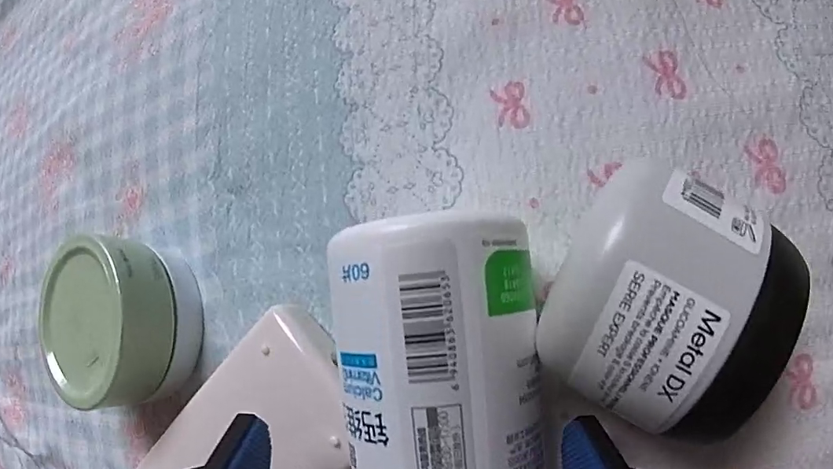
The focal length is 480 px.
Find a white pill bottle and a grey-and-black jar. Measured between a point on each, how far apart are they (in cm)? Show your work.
White pill bottle: at (440, 415), depth: about 9.6 cm
Grey-and-black jar: at (676, 312), depth: about 7.5 cm
Difference in the image plane: about 4.5 cm
Depth difference = 9.6 - 7.5 = 2.1 cm
Straight-line distance = sqrt(difference in the image plane^2 + depth difference^2) = sqrt(4.5^2 + 2.1^2) = 5.0 cm
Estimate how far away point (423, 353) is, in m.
0.096
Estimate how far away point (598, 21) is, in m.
0.122
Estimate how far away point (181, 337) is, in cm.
17.0
